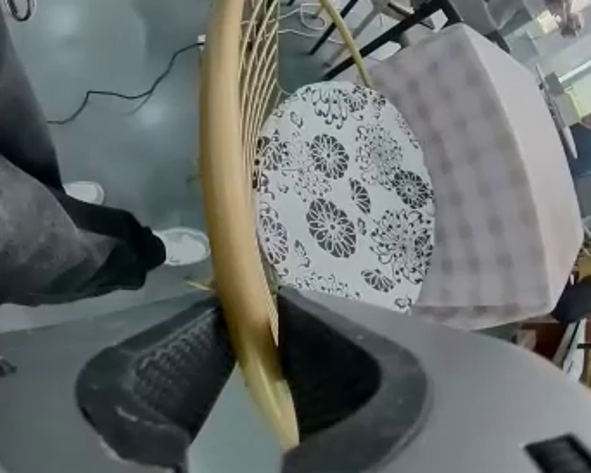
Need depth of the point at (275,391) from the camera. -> about 118 mm
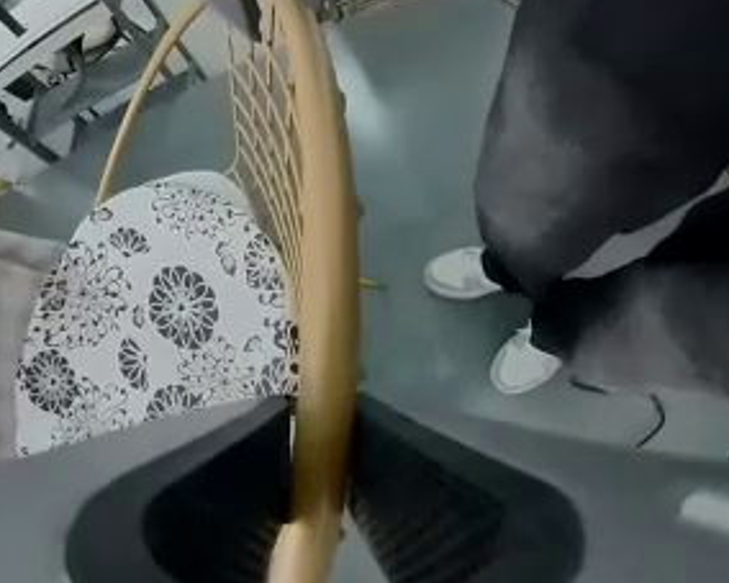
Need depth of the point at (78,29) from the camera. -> about 799 mm
